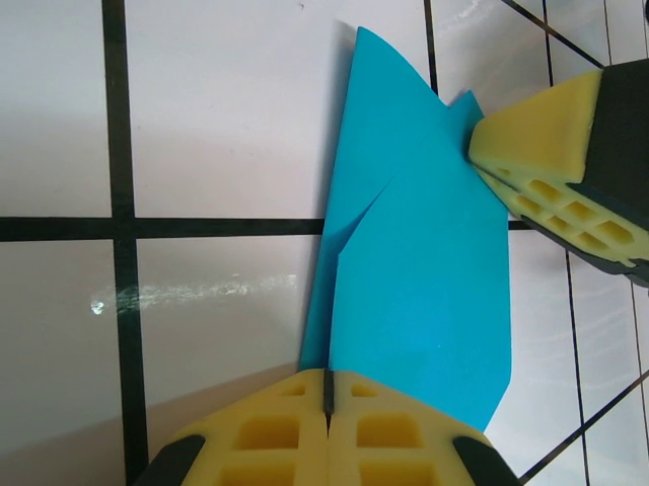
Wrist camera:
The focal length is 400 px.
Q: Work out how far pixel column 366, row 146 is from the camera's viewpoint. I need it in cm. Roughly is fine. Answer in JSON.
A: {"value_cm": 11}
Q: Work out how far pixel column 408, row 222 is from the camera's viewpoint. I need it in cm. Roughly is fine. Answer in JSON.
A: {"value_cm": 12}
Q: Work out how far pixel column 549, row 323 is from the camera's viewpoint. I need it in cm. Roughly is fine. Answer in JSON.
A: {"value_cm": 18}
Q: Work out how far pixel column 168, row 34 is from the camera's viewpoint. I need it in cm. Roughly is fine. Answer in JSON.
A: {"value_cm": 8}
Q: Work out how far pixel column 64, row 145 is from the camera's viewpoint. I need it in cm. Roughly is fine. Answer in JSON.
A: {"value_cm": 7}
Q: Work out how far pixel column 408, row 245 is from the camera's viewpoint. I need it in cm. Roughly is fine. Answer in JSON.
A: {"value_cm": 12}
